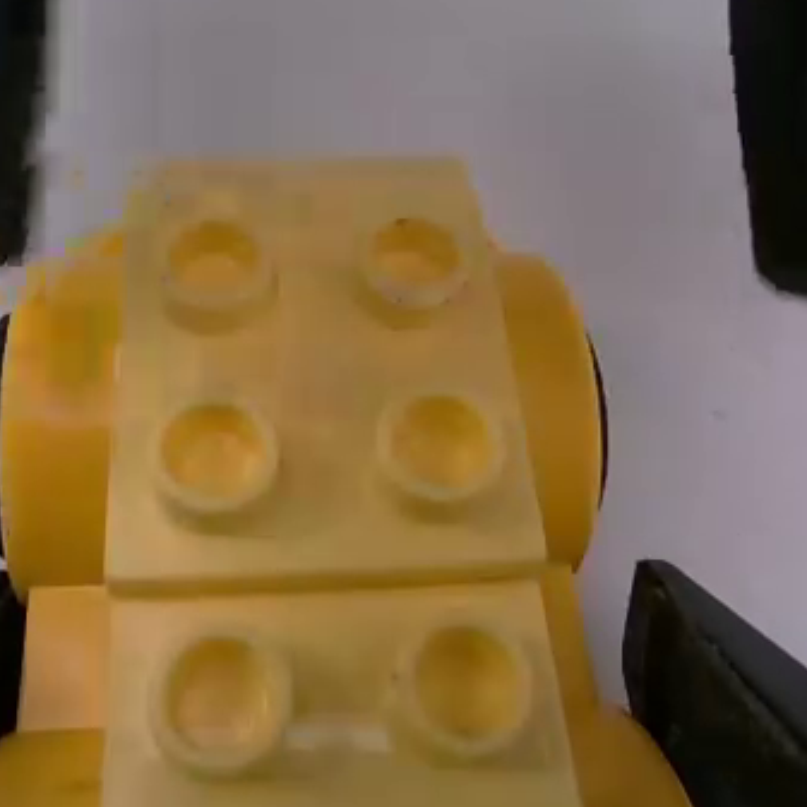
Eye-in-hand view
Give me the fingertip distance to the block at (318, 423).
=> The straight-line distance between the gripper tips and the block at (318, 423) is 33 millimeters.
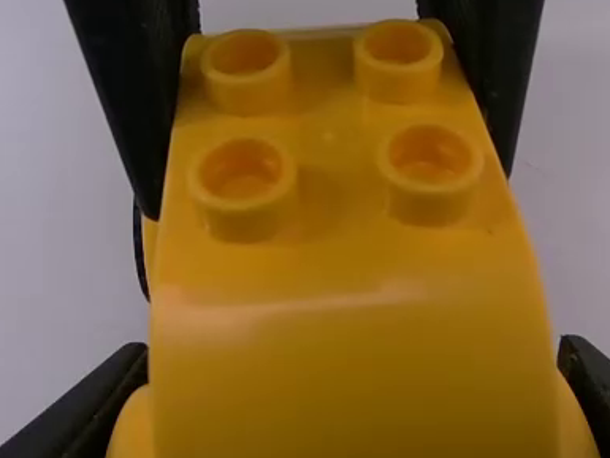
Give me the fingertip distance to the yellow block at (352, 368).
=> The straight-line distance between the gripper tips and the yellow block at (352, 368) is 40 millimeters.
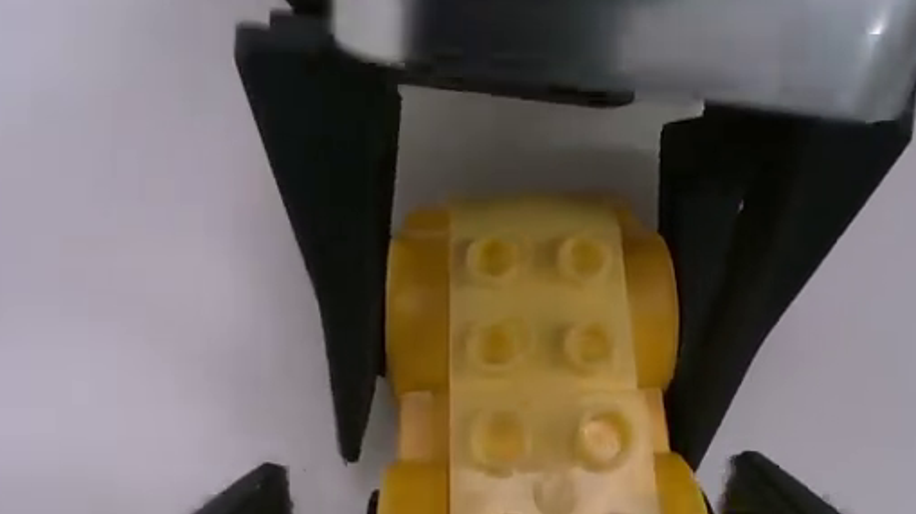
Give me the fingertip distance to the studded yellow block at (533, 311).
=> The straight-line distance between the gripper tips and the studded yellow block at (533, 311) is 31 millimeters.
